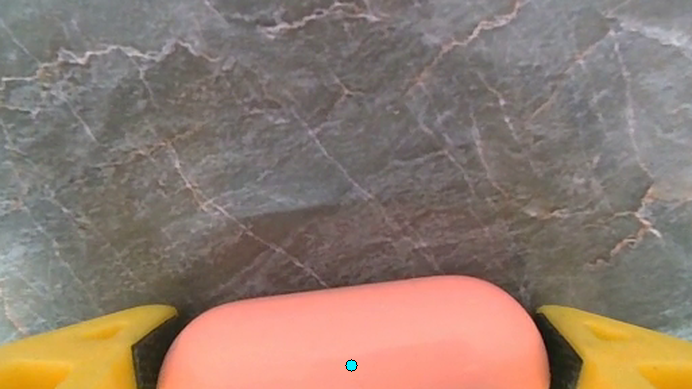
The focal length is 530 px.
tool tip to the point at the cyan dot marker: 0.021 m
